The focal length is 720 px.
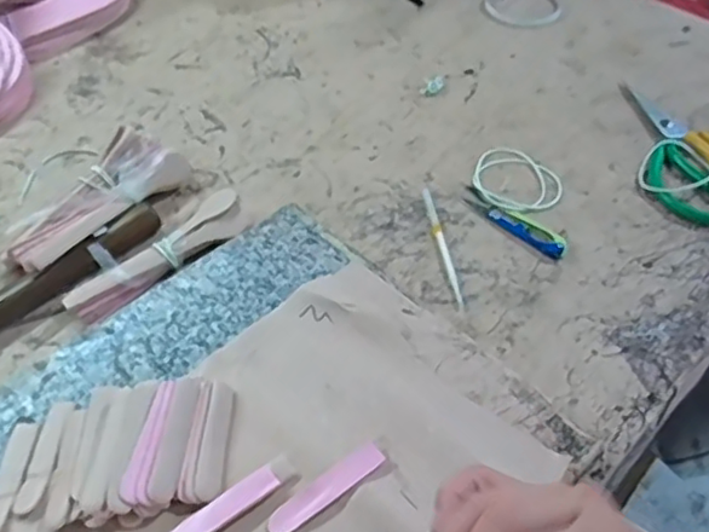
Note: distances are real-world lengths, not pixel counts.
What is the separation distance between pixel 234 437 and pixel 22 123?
415 millimetres

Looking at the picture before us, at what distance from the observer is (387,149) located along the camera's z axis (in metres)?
0.650

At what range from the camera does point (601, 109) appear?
67.1 centimetres

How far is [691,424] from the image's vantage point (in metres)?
0.715

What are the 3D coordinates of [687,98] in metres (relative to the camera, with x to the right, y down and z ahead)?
(0.311, -0.156, 0.669)

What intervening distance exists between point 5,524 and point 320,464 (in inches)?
7.20

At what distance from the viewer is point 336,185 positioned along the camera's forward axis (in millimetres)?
620

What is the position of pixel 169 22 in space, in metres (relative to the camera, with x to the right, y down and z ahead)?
(-0.203, -0.268, 0.788)

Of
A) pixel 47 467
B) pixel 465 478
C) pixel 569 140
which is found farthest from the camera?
pixel 569 140

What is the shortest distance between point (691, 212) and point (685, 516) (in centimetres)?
74.5

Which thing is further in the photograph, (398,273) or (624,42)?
(624,42)

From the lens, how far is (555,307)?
52.8 cm

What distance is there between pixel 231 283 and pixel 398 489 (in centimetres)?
19.9

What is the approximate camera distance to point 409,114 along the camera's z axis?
0.678 m

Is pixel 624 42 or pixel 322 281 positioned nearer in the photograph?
pixel 322 281

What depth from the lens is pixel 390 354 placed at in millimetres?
478

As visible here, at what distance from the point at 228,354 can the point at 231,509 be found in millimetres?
110

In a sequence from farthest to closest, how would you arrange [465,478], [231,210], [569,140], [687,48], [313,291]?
1. [687,48]
2. [569,140]
3. [231,210]
4. [313,291]
5. [465,478]

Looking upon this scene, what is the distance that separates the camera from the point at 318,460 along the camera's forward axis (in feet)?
1.414

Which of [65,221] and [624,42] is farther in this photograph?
[624,42]

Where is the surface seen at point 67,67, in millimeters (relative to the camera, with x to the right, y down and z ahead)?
(-297, -206, 742)

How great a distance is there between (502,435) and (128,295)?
0.289 meters

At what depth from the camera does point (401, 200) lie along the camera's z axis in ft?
1.985
